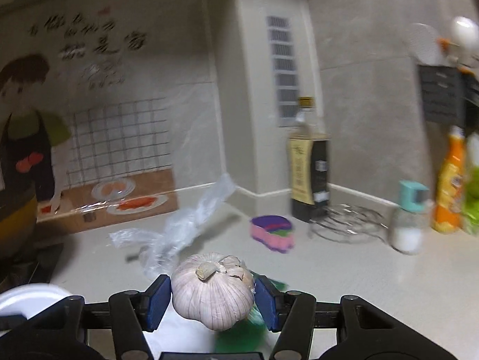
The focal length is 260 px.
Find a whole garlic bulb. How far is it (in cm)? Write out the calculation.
Position in the image: (211, 285)
Edges: (172, 292), (253, 290)
Size in the image = √((253 − 172)² + (292 − 290)²) = 81 px
Physical size ≈ 4.0 cm
Depth = focal length × physical size / size in the image = 260 × 4.0 / 81 = 12.8 cm
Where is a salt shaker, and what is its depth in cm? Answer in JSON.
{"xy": [409, 223], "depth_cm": 35.4}
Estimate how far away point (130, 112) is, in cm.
62.0
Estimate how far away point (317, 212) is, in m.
0.536
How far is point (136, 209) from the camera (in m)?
0.688
